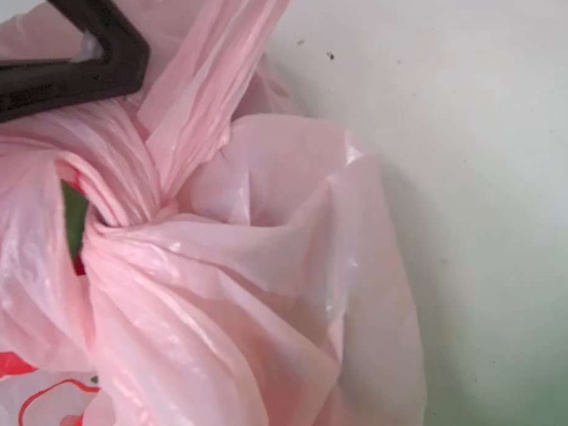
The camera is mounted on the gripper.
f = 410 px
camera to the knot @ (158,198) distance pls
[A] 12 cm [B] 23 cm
A
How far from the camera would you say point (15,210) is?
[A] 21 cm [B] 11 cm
B
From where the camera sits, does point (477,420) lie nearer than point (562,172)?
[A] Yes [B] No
A
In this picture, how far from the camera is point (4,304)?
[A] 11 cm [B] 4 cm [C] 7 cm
A
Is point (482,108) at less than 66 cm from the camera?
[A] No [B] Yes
B
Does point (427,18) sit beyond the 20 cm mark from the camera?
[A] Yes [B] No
A
